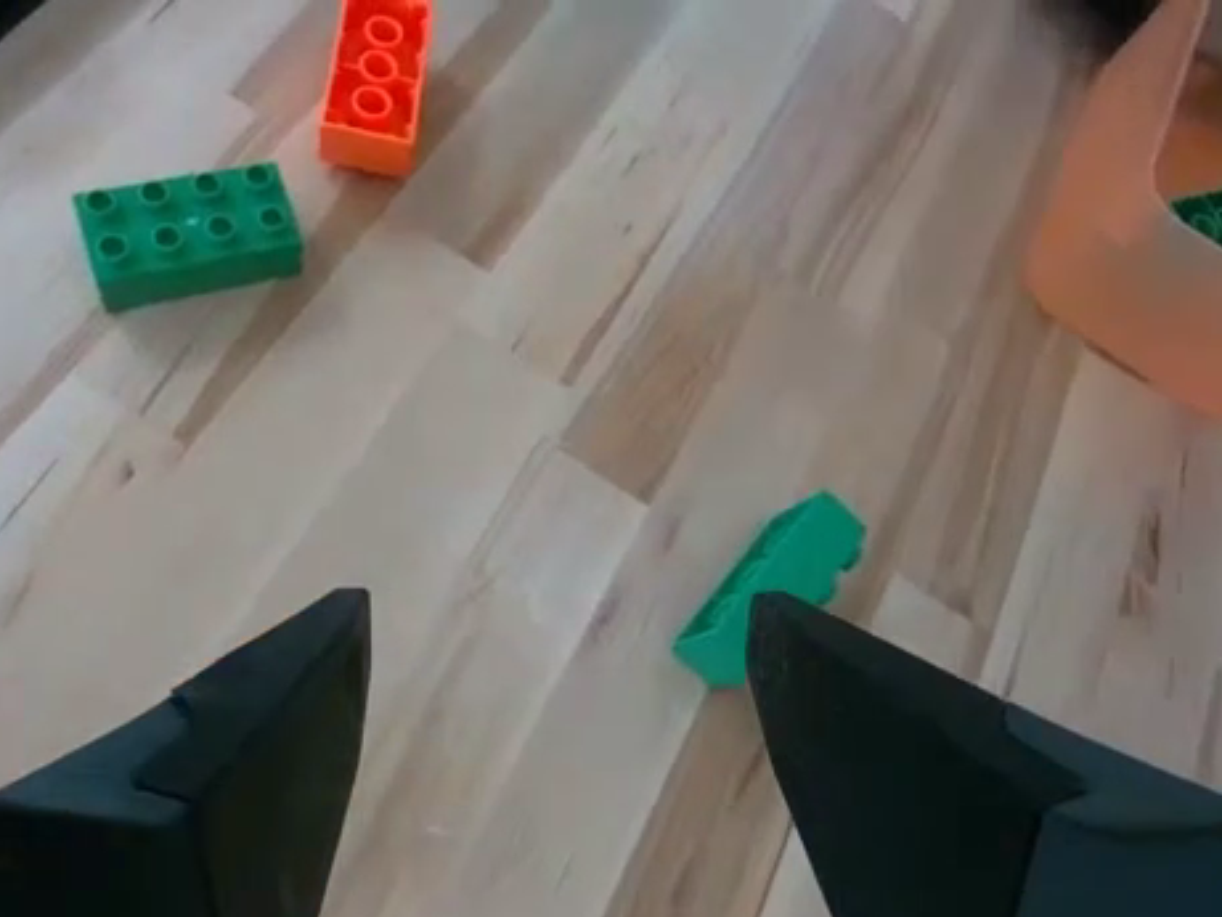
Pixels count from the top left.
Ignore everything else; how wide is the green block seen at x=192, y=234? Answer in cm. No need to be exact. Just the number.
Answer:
4
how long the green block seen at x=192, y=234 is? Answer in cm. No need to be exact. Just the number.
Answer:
6
